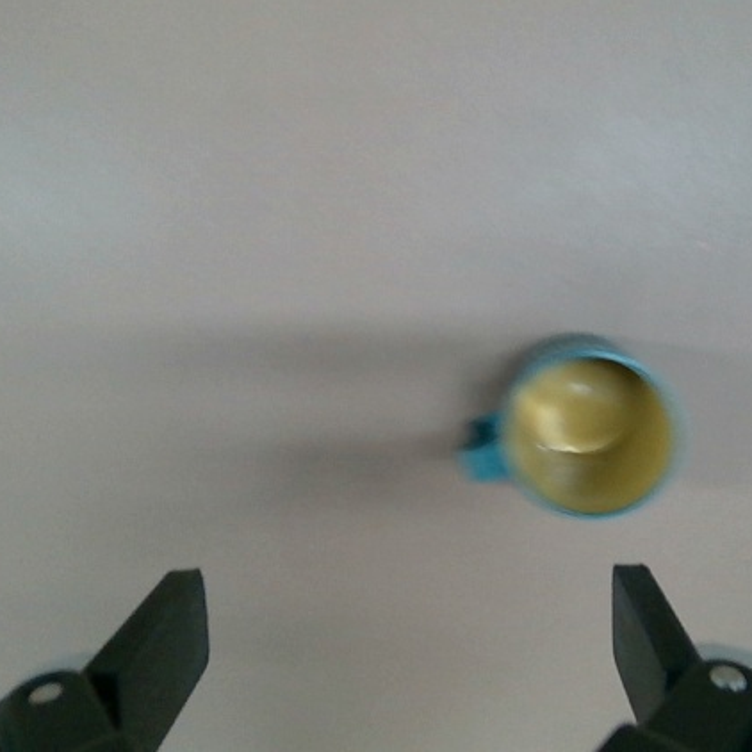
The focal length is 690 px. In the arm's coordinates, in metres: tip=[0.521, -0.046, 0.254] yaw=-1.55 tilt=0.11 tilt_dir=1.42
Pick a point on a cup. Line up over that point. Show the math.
Cup: pixel (583, 432)
Going straight down, the gripper lands at: (478, 384)
Error right in the image ≈ 0.061 m
Error up in the image ≈ -0.026 m
Image right, in the arm's axes = (cos(yaw), sin(yaw)) = (cos(-1.55), sin(-1.55)) = (0.021, -1.000)
Image up, in the arm's axes = (-sin(yaw), cos(yaw)) = (1.000, 0.021)
Move = error right * image right + error up * image up = 0.061 * (0.021, -1.000) + (-0.026) * (1.000, 0.021) = (-0.025, -0.062) m
Goal = tip + move = (0.521, -0.046) + (-0.025, -0.062) = (0.496, -0.108) m
Distance to move = sqrt((-0.025)^2 + (-0.062)^2) = 0.067 m
Lined up before the move (within 0.02 m)? 0.067 >= 0.02, so no
